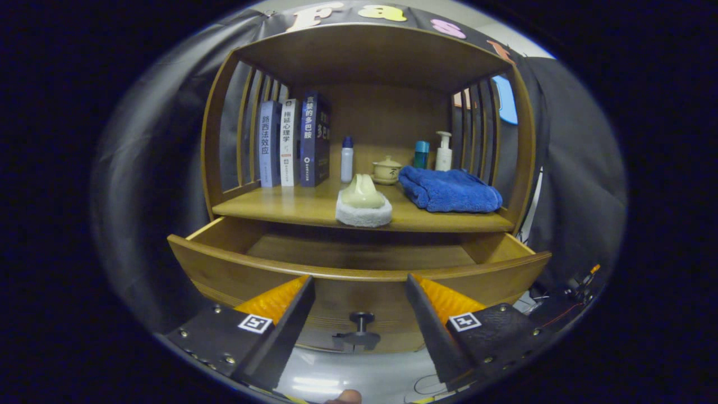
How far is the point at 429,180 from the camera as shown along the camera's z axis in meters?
0.289

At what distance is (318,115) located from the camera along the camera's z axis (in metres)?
0.380

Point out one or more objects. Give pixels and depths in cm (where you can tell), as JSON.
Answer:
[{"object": "teal bottle", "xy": [421, 154], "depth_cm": 44.4}, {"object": "dark knob", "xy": [362, 323]}, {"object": "small cream cup", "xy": [386, 169], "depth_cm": 44.2}, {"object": "white bottle", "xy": [347, 160], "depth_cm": 45.6}, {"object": "drawer", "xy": [359, 269]}, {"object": "countertop", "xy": [297, 209], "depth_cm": 27.0}]

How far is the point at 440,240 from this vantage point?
414 mm

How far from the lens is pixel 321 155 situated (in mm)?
447

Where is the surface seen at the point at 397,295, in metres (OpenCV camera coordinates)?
(0.030, 0.087, 0.143)

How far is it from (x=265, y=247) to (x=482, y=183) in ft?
1.546

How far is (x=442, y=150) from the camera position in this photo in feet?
1.454

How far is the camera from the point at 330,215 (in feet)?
0.830

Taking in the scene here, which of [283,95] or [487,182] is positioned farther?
[283,95]

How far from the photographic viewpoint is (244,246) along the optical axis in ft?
1.005

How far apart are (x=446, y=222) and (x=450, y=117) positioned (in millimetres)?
452

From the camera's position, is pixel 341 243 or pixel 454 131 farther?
pixel 454 131

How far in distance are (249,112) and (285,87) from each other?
8.40 inches

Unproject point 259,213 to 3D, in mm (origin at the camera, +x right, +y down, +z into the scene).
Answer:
(-155, 7, 245)

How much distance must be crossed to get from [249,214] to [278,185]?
0.197 metres

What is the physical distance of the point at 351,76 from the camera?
0.393 meters

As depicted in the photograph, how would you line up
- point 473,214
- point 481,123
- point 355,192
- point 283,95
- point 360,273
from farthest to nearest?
point 283,95 > point 481,123 > point 473,214 > point 355,192 > point 360,273
